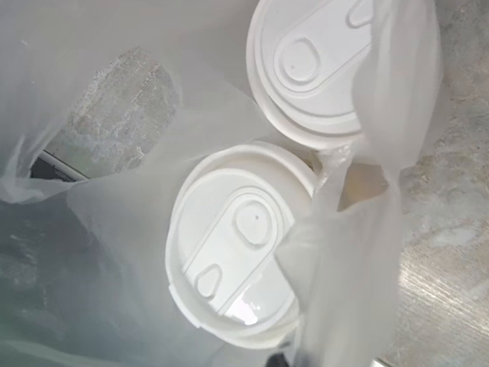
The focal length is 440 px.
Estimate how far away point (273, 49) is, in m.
0.201
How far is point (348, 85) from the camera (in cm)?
19.5
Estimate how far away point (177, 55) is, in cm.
43.2
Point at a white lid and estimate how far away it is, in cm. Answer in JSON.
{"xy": [309, 42], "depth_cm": 19.7}
